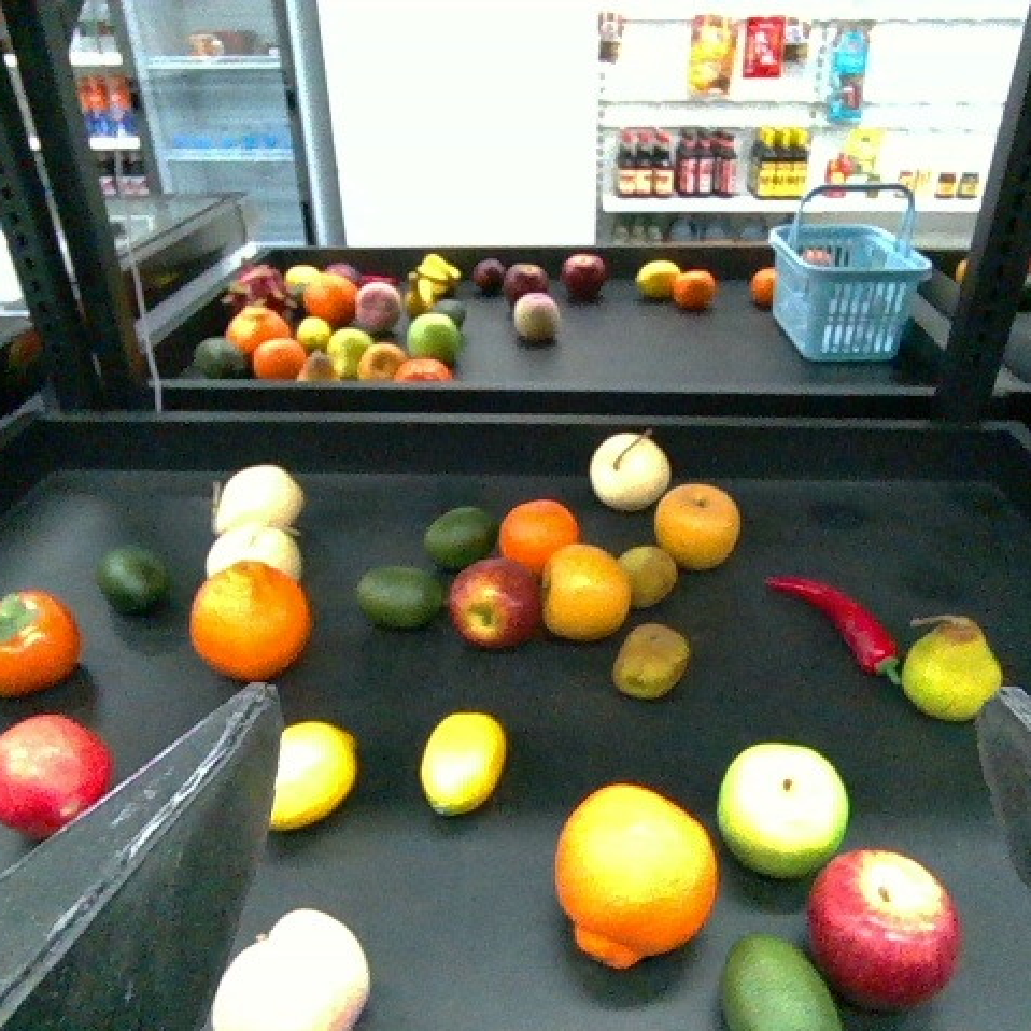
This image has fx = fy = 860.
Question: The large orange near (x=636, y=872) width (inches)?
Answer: 3.9 in

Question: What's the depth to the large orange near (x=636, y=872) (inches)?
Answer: 19.1 in

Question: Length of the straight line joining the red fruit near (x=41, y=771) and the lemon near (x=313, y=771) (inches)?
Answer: 6.9 in

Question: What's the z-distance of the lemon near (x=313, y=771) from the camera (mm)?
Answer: 595 mm

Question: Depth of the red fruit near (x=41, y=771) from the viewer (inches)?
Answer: 22.2 in

